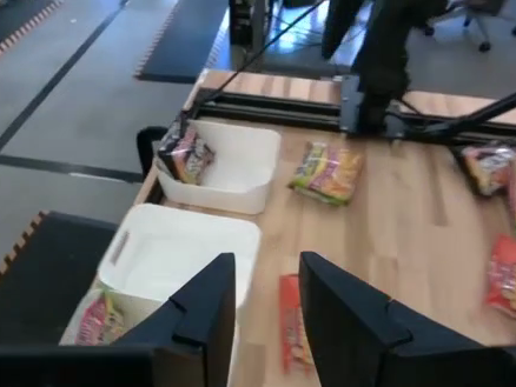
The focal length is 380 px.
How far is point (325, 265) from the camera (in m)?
0.10
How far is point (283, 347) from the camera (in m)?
0.49
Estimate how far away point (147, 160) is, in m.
0.79
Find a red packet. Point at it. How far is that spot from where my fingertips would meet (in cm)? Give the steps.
Where the fingertips would meet: at (266, 270), depth: about 11.0 cm
Red packet: at (296, 352), depth: about 48.2 cm
Forward = object depth - fingertip depth = 48.2 - 11.0 = 37.2 cm
Right of the fingertips: about 7.3 cm
Down from the fingertips: about 17.0 cm
Distance = sqrt(forward^2 + right^2 + down^2) = sqrt(37.2^2 + 7.3^2 + 17.0^2) = 41.5 cm
